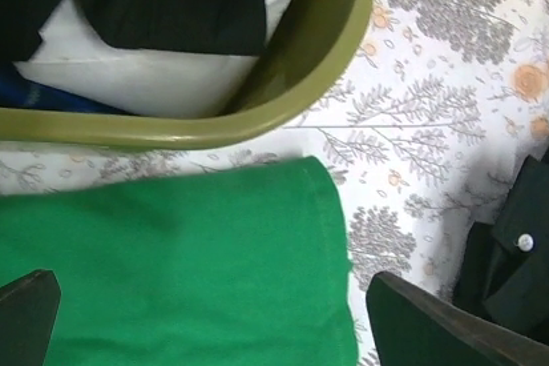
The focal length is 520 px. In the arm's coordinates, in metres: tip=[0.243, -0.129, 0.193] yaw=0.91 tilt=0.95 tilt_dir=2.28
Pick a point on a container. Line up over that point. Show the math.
Container: at (196, 131)
Going straight down, the gripper lands at: (140, 260)
Offset right in the image ≈ -0.001 m
Offset up in the image ≈ 0.047 m
Image right, in the arm's axes = (cos(yaw), sin(yaw)) = (cos(0.91), sin(0.91)) = (0.614, 0.790)
Image up, in the arm's axes = (-sin(yaw), cos(yaw)) = (-0.790, 0.614)
Move = offset right × image right + offset up × image up = -0.001 × (0.614, 0.790) + 0.047 × (-0.790, 0.614) = (-0.038, 0.028) m
New position = tip + move = (0.243, -0.129) + (-0.038, 0.028) = (0.205, -0.101) m
Length of the move = √((-0.038)² + 0.028²) = 0.047 m
Lined up before the move (within 0.02 m)? 0.047 ≥ 0.02, so no
